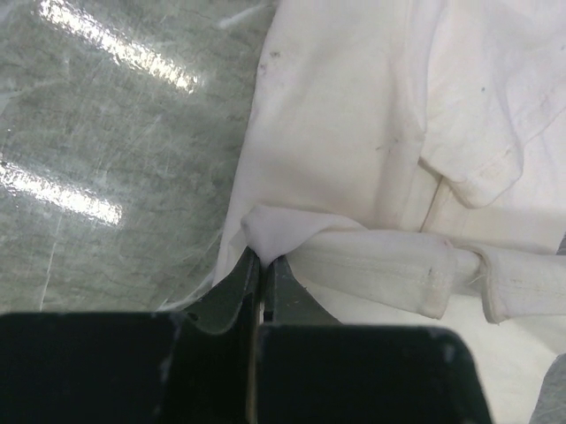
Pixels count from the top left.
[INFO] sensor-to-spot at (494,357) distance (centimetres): 23.7
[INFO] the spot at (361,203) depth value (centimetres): 19.4
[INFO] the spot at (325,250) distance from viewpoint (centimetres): 15.4
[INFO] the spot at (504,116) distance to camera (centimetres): 19.6
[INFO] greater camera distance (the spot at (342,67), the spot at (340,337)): spot at (342,67)
